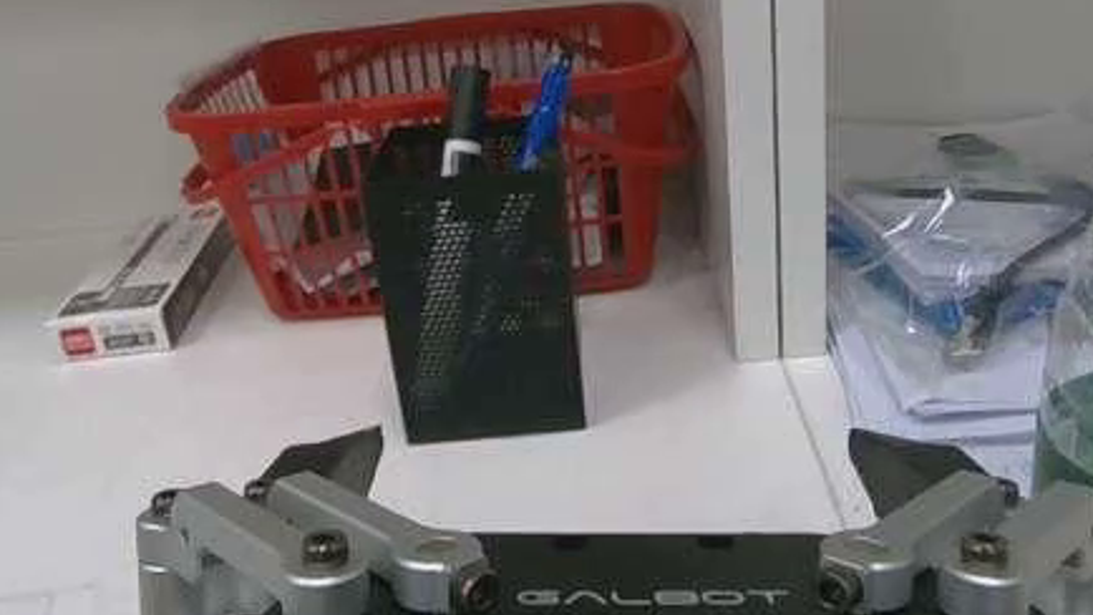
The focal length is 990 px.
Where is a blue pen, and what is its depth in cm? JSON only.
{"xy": [557, 76], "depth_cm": 38.7}
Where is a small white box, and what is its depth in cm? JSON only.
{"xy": [137, 303], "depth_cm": 48.7}
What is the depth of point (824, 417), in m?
0.378
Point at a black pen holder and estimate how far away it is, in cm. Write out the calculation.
Pixel: (472, 245)
Edges: (382, 287), (570, 272)
Span in the image = sqrt((570 - 382)^2 + (287 - 272)^2) = 189 px
Actual span: about 6.9 cm
Distance from the camera = focal length * actual span / span in the image = 990 * 6.9 / 189 = 36.1 cm
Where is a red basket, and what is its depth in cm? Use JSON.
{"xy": [288, 119], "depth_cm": 43.6}
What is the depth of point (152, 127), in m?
0.627
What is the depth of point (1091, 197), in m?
0.452
